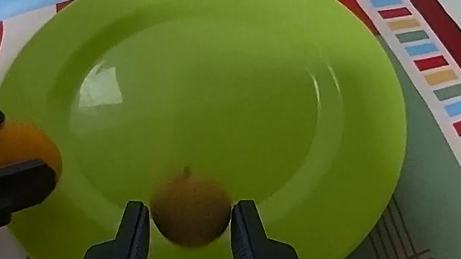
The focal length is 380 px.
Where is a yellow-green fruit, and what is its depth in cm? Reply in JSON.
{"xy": [189, 207], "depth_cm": 11.3}
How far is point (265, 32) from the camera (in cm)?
22.3
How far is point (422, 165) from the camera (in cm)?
16.9
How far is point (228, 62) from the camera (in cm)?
21.5
